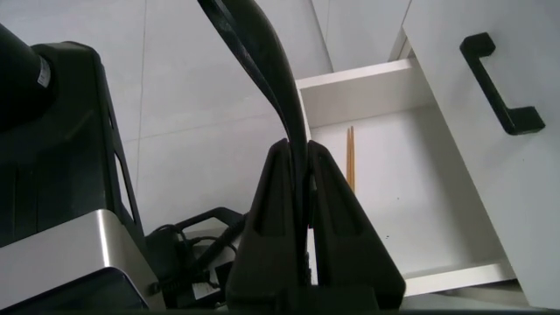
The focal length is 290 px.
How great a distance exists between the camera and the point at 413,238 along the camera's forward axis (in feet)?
1.470

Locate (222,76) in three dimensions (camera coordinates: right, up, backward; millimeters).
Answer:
(-208, 321, -1096)

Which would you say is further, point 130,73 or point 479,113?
point 130,73

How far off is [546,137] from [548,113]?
1.9 cm

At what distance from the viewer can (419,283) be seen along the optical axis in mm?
312

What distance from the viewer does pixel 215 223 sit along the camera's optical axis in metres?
0.688

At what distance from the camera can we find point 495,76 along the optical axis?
0.249m

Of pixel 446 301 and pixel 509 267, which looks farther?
pixel 446 301

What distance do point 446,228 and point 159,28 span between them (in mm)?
1326

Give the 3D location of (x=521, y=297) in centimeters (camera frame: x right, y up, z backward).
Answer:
(24.4, -13.6, -27.9)

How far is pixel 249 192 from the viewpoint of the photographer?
3.015 feet

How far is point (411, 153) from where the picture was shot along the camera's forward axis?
0.500m

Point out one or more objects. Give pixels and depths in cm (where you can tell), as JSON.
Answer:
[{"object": "black spoon", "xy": [253, 52]}, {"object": "open white drawer", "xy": [411, 175], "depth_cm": 48.6}]

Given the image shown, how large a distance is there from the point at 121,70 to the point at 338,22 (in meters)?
0.949

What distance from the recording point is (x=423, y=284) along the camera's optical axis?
31.0cm

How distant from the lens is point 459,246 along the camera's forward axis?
434mm

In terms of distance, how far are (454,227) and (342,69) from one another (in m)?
0.483

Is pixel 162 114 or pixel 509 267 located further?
pixel 162 114
